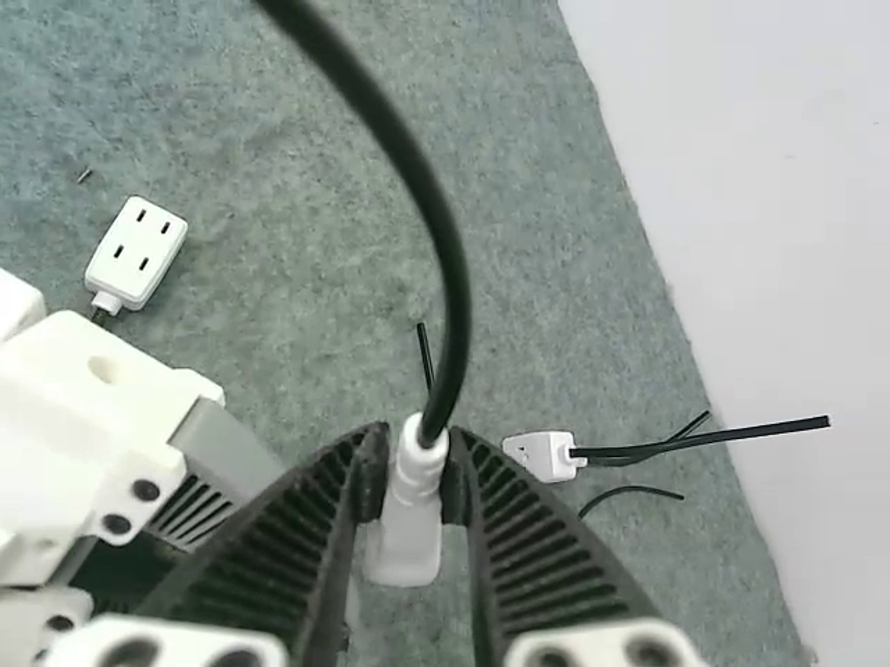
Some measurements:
From the look of it, the white plug is 13cm from the camera.
From the white outlet socket near column 135, row 250 to the white plug near column 405, row 523 it is 24cm.
The white outlet socket lies at roughly 30cm from the camera.
In the real world, the longest dimension of the white outlet socket is about 6cm.
